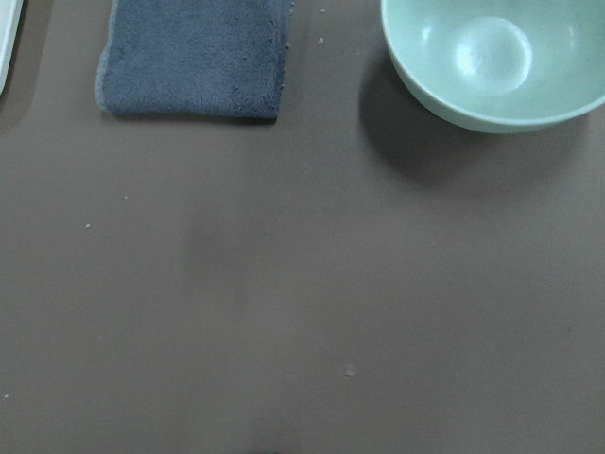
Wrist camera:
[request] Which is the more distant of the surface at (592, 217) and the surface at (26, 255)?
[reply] the surface at (26, 255)
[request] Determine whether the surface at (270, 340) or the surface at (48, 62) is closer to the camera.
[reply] the surface at (270, 340)
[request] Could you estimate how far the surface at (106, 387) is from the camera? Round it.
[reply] 0.27m
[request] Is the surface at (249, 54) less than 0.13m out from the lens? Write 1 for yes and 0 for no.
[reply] 0
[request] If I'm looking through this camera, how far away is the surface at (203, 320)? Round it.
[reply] 0.27m
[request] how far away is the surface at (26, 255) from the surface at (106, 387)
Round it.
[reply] 0.10m
